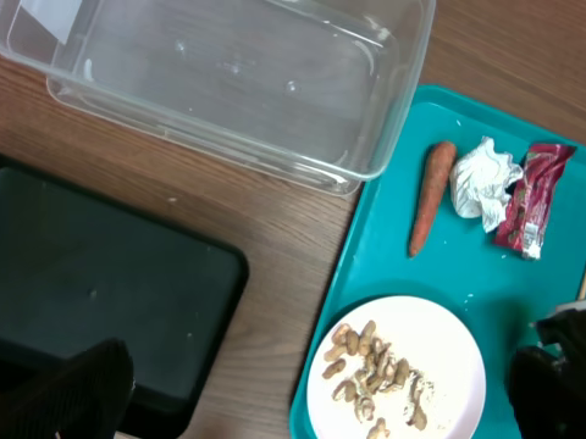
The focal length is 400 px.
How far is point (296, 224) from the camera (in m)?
0.412
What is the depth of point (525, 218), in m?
0.422
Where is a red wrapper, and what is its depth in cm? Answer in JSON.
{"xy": [523, 227], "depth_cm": 42.2}
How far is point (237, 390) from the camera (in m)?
0.396
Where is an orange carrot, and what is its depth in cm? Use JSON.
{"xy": [441, 157], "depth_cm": 40.9}
